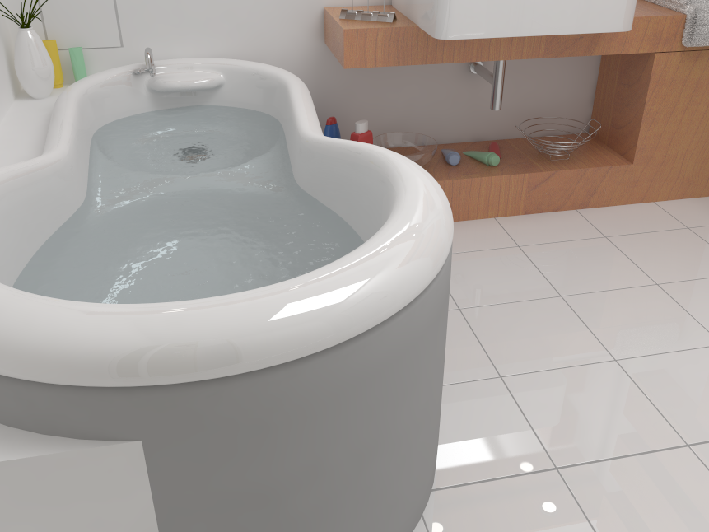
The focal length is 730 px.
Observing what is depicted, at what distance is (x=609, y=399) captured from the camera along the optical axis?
1.83m

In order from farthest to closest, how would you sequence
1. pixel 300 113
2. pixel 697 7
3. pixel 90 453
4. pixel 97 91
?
pixel 697 7 > pixel 97 91 > pixel 300 113 > pixel 90 453

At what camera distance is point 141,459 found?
104 cm

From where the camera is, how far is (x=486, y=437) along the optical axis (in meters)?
1.71

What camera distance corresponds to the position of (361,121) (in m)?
2.55

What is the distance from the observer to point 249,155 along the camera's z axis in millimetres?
2105

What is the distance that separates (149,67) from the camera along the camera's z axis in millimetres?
2339

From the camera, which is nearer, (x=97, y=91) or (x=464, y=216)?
(x=97, y=91)

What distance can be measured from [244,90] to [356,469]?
161 centimetres

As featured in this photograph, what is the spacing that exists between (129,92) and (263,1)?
0.56 m

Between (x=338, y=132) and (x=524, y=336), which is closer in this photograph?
(x=524, y=336)

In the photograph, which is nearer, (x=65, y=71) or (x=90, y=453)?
(x=90, y=453)

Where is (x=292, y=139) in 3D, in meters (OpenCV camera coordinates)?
(-0.17, -0.35, 2.00)

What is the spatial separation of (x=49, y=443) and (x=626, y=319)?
166 centimetres

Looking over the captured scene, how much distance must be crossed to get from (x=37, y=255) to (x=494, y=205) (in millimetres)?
1644

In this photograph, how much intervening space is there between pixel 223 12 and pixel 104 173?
0.85 meters

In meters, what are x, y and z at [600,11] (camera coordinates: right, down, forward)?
(0.75, -0.78, 2.22)

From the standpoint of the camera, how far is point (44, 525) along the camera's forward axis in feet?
3.48

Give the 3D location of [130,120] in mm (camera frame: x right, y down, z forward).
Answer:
(-720, -467, 2372)

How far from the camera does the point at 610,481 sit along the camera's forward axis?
1591mm

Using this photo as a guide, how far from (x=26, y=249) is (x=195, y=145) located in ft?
2.32

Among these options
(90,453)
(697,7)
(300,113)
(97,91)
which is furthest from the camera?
(697,7)

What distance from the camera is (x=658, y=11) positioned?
2.54 m
